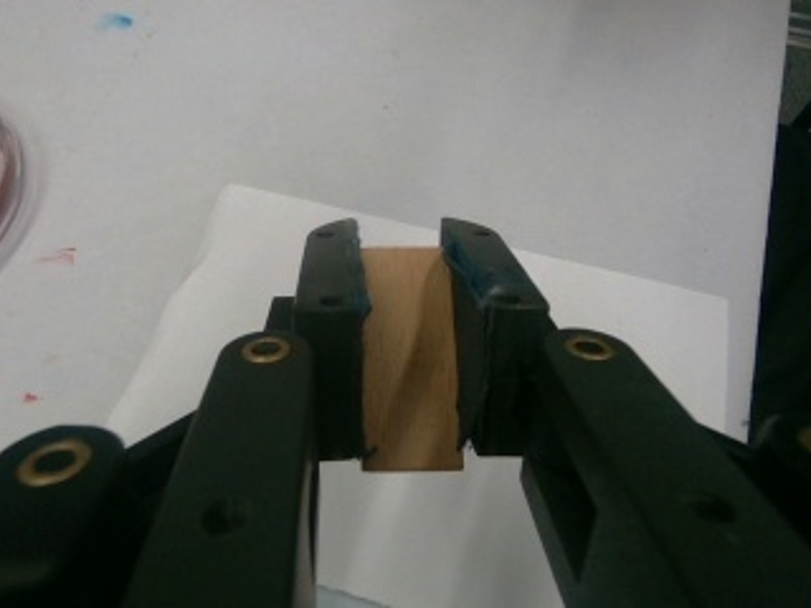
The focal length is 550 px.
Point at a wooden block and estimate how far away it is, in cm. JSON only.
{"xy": [409, 335], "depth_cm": 9.6}
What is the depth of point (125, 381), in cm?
15.0
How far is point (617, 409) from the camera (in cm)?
6.7
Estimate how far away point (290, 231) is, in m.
0.165
